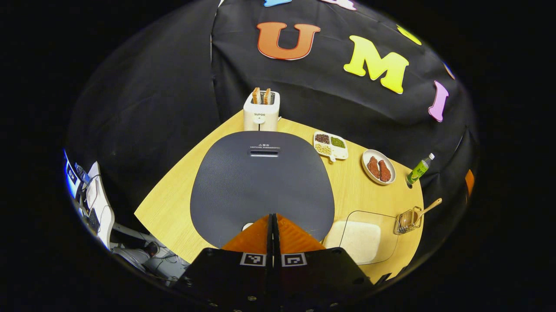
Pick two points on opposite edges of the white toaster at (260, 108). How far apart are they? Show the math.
Physical size ≈ 10.7 cm
Edge pixels: (243, 108), (279, 110)
Apparent size = √((279 − 243)² + (110 − 108)²) = 36 px
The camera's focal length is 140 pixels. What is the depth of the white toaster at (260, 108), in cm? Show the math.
Distance = focal length × physical size / apparent size = 140 × 10.7 / 36 = 41.6 cm
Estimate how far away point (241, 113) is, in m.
0.62
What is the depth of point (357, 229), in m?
0.29
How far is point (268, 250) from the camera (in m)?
0.08
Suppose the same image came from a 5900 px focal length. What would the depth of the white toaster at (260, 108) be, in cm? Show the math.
Distance = focal length × physical size / apparent size = 5900 × 10.7 / 36 = 1753.6 cm
